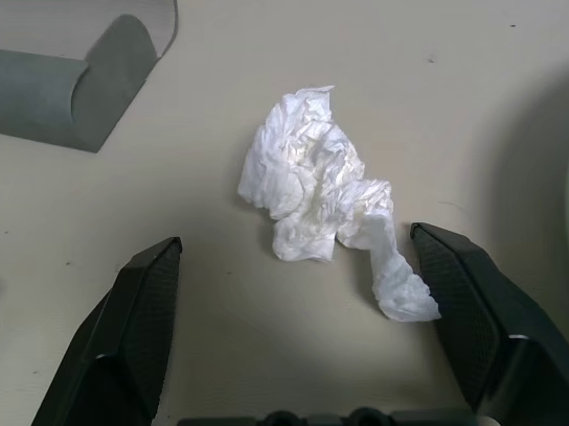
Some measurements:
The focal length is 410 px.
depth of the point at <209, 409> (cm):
10.4
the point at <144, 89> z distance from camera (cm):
17.4
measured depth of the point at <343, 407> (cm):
10.4
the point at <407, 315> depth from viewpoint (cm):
11.1
